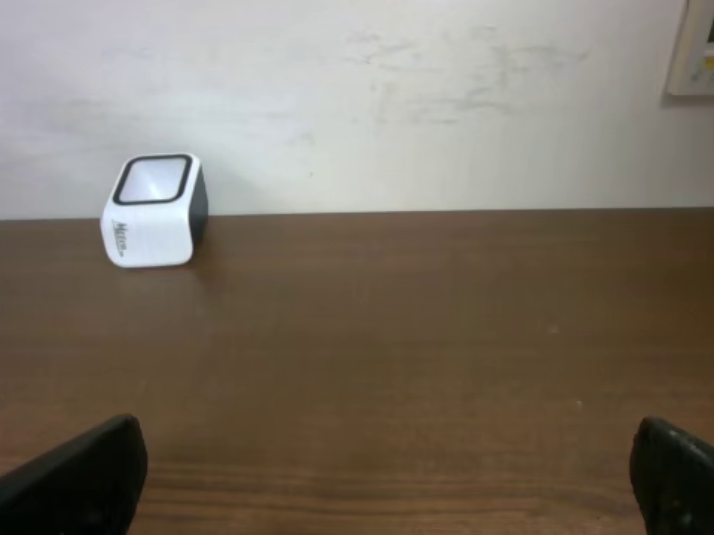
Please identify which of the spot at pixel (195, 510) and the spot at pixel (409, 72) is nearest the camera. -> spot at pixel (195, 510)
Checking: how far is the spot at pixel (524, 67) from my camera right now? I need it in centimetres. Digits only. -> 53
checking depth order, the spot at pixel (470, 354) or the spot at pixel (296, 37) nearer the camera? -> spot at pixel (470, 354)
